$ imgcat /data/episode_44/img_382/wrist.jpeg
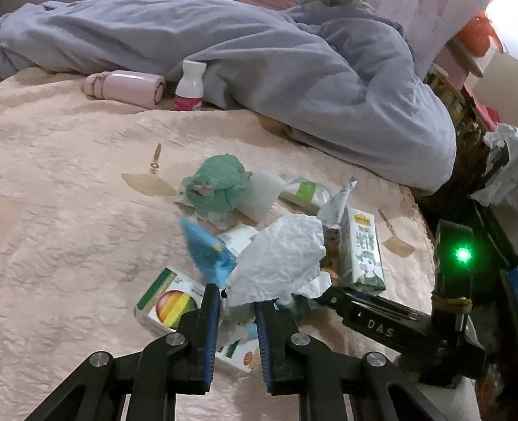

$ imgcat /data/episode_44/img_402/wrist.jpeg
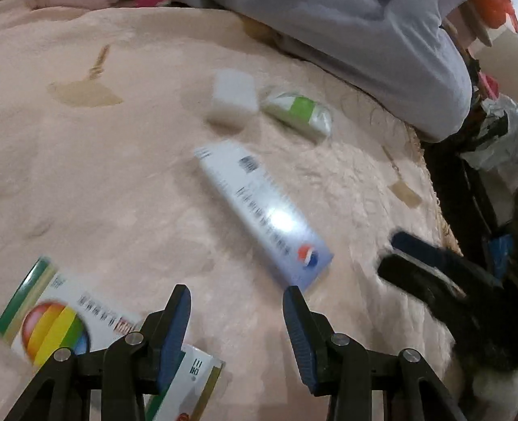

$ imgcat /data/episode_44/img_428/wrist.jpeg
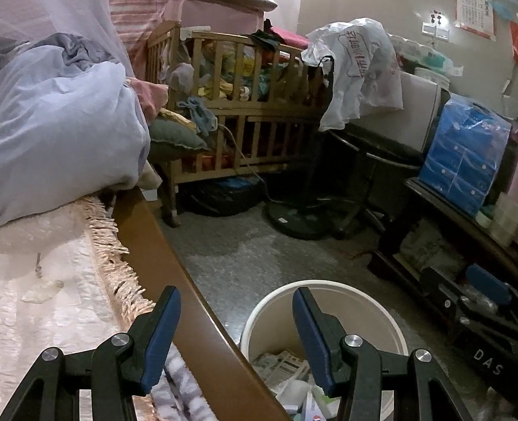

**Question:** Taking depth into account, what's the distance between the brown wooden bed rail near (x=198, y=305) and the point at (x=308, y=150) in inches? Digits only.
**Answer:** 44

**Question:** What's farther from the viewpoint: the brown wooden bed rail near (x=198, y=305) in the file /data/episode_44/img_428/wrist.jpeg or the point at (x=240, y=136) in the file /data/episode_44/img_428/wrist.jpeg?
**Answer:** point at (x=240, y=136) in the file /data/episode_44/img_428/wrist.jpeg

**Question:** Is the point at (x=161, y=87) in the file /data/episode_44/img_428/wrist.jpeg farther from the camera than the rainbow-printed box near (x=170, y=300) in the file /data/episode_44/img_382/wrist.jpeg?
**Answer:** yes

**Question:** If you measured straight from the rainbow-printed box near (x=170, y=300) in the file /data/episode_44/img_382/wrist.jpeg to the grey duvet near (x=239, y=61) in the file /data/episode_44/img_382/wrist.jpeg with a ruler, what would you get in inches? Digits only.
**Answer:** 14

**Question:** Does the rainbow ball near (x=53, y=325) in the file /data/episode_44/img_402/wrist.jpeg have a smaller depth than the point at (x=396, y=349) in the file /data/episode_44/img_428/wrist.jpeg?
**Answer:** yes

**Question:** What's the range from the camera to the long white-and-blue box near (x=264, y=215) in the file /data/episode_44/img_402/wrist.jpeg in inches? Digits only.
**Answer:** 7

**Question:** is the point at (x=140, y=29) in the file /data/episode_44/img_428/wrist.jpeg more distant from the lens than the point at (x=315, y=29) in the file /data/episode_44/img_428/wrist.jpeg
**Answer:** no

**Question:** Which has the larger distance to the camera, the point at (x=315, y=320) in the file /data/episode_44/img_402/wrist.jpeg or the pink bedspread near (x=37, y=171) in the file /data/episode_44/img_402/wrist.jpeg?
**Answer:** pink bedspread near (x=37, y=171) in the file /data/episode_44/img_402/wrist.jpeg

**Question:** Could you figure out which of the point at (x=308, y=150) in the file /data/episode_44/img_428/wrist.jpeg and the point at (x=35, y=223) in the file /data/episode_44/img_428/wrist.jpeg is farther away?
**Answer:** point at (x=308, y=150) in the file /data/episode_44/img_428/wrist.jpeg

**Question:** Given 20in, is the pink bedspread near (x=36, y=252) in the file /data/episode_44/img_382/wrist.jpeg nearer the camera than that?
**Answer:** yes

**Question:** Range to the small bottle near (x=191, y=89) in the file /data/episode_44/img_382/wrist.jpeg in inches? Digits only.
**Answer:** 15

